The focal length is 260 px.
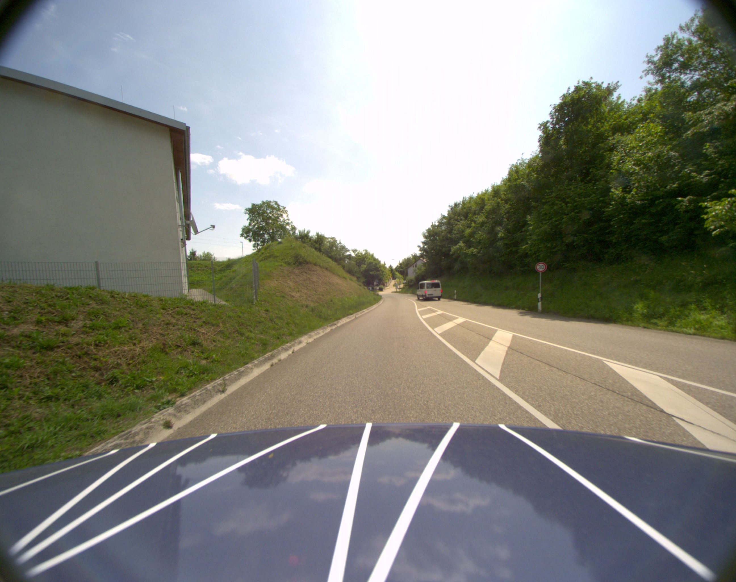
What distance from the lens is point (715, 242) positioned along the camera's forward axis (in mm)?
9696

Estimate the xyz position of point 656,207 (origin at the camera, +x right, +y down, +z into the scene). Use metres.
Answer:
(11.90, -3.57, 10.72)

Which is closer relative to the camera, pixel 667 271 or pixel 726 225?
pixel 726 225

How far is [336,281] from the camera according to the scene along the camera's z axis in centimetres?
2515

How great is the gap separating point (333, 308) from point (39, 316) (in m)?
12.1

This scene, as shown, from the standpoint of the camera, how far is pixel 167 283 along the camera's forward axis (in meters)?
8.49

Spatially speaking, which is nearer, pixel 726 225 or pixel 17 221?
pixel 17 221

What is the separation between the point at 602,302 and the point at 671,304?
2.79 m

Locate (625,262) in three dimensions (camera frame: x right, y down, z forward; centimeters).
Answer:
(1271, -158, 1282)

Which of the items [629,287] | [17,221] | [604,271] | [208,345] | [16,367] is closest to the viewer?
[16,367]

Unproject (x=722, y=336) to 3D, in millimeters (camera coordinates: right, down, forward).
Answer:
(9758, 1184, 7147)

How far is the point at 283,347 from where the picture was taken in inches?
280

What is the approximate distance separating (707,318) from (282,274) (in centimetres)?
1751

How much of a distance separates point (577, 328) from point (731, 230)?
15.7ft

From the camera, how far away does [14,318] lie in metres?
3.78

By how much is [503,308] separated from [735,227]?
12.2 m

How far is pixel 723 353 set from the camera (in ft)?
20.3

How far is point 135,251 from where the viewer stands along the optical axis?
26.3 feet

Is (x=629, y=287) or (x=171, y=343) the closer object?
(x=171, y=343)

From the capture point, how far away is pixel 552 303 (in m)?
14.9

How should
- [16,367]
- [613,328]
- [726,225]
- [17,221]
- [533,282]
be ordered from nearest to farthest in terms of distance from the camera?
[16,367], [17,221], [726,225], [613,328], [533,282]

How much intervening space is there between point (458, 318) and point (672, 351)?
824 cm

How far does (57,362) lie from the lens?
351 cm
